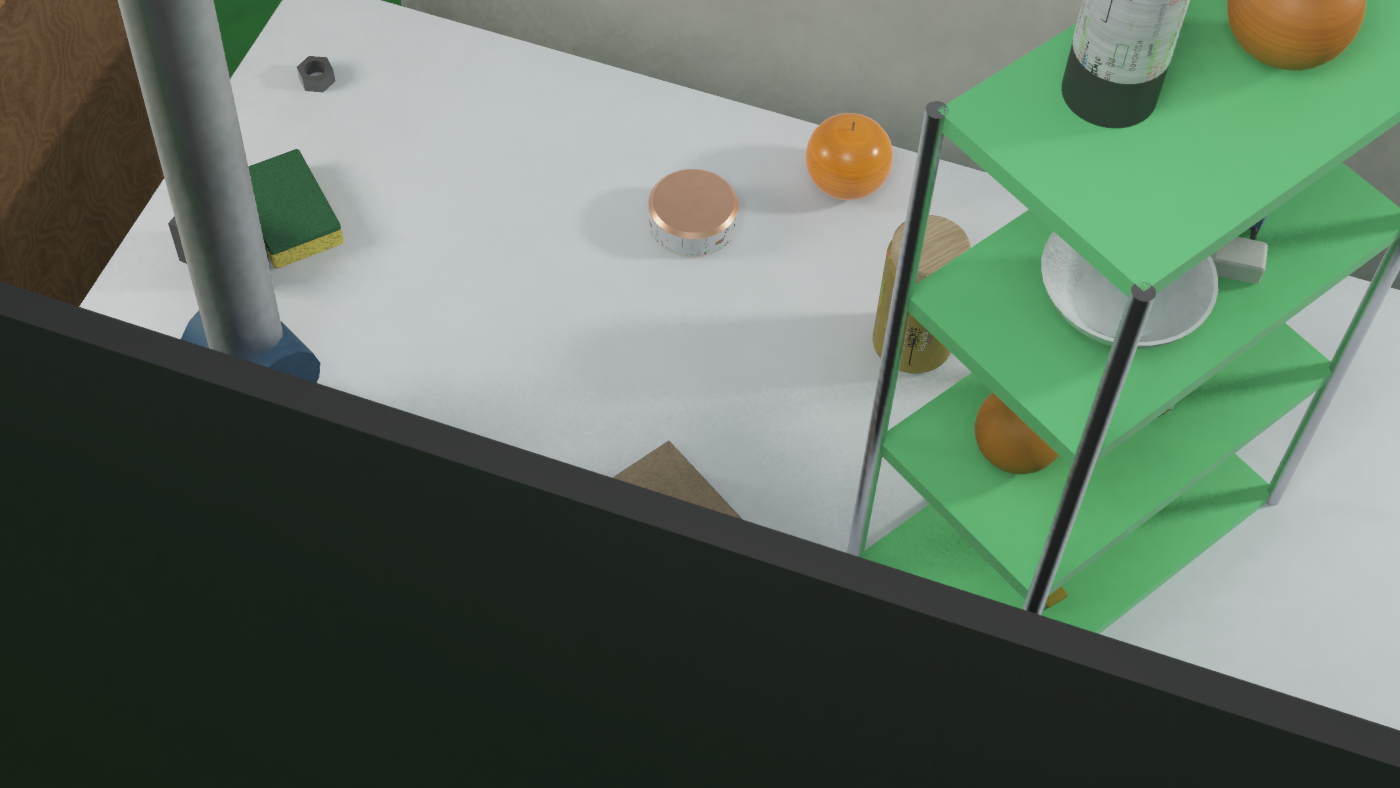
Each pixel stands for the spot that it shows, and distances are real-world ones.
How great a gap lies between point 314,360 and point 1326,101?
2.768 feet

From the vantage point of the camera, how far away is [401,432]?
108.3 cm

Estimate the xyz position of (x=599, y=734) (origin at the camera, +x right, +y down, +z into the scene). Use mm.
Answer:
(-65, 219, 1300)

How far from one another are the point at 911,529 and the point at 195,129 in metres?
0.69

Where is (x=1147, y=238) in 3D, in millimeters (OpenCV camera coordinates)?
(265, -92, 1193)

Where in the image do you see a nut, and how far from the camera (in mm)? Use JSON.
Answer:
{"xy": [315, 67], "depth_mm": 2018}

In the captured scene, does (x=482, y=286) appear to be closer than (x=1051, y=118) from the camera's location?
No

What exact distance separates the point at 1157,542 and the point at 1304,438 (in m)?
0.15

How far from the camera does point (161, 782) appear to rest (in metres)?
1.70

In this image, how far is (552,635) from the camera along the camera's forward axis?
1205 millimetres

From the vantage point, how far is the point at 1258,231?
1.44 metres

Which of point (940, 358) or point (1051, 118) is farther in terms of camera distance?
point (940, 358)

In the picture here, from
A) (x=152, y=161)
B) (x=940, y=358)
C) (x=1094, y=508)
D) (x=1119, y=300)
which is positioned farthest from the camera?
(x=152, y=161)

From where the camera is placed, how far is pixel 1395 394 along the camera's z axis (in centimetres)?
184.1

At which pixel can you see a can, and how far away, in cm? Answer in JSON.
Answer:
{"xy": [692, 212], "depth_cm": 189.2}

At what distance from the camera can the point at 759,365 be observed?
1839 millimetres

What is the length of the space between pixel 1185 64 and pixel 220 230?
0.71m

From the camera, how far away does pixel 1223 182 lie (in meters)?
1.22

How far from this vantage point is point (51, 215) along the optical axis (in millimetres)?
2096
